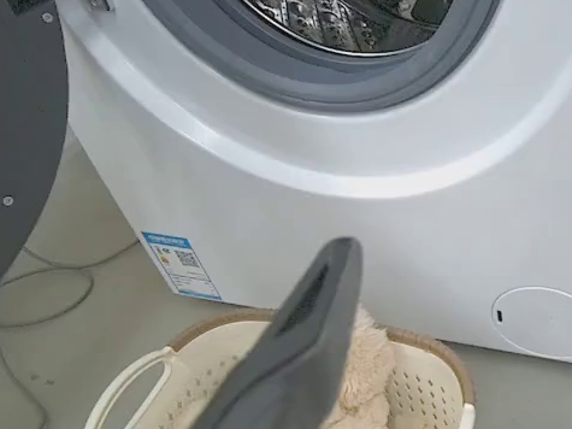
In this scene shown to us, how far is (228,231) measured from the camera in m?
0.70

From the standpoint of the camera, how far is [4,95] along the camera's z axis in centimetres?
54.7

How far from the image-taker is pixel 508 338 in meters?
0.59

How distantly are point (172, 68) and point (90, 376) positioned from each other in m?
0.43

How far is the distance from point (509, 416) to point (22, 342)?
0.67 meters

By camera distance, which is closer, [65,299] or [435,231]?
[435,231]

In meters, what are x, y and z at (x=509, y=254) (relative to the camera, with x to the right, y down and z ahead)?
(0.200, 0.037, 0.512)

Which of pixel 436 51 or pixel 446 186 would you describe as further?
pixel 446 186

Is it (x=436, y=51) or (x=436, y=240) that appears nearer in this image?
(x=436, y=51)

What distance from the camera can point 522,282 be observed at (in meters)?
0.53

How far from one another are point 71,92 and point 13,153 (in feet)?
0.41

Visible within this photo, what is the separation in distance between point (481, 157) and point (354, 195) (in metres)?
0.14

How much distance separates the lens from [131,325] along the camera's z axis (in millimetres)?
887

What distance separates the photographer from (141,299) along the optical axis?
0.92 m

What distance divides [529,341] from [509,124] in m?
0.26

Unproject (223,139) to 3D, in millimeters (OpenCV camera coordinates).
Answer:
(-57, -74, 621)

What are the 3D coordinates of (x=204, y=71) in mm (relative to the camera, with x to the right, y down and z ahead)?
(-70, -130, 583)

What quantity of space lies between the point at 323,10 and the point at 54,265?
1.973 feet

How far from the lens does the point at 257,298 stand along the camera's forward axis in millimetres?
762

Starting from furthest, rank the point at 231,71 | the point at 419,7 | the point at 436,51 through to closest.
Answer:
the point at 419,7 → the point at 231,71 → the point at 436,51

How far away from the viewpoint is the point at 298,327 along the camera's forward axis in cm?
9.2

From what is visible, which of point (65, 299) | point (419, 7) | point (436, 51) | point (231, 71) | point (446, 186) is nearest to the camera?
point (436, 51)

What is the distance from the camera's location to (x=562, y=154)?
41.7 centimetres
